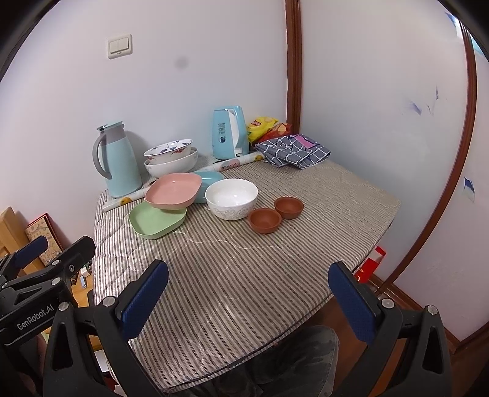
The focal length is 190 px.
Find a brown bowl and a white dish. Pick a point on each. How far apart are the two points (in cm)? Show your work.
Brown bowl: pixel (289, 207), depth ≈ 45.5 cm
White dish: pixel (231, 199), depth ≈ 46.8 cm
Gap in the image plane ≈ 14.4 cm
Depth gap = 46.8 − 45.5 = 1.3 cm
Distance = √(gap in the image plane² + depth gap²) = √(14.4² + 1.3²) = 14.5 cm
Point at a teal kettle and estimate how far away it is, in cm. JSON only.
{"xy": [114, 160], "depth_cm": 45.2}
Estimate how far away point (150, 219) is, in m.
0.436
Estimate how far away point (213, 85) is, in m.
0.636
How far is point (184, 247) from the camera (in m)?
0.374
